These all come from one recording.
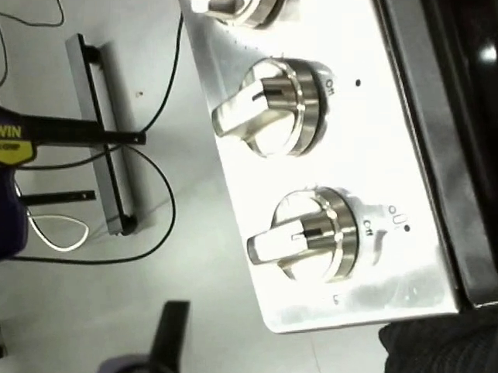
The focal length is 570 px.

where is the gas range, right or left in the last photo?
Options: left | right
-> right
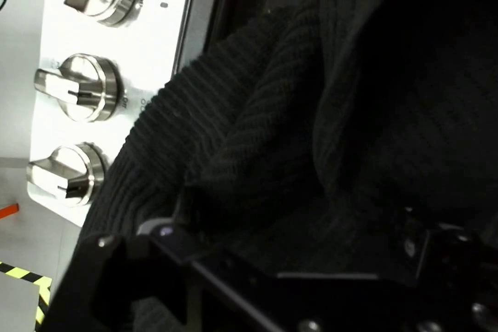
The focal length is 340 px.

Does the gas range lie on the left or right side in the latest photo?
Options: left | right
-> left
